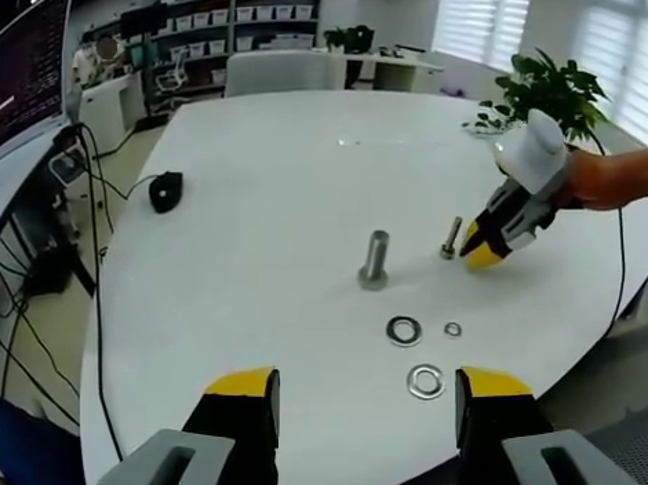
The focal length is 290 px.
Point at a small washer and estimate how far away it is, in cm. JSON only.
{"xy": [395, 321], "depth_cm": 29.3}
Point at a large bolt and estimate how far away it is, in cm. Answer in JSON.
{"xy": [370, 276], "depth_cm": 31.7}
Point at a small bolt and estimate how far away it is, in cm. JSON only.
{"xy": [447, 251], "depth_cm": 37.5}
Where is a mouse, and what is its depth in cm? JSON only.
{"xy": [166, 190], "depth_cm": 38.0}
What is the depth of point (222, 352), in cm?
24.2
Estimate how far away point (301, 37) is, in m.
3.316
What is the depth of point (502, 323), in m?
0.301
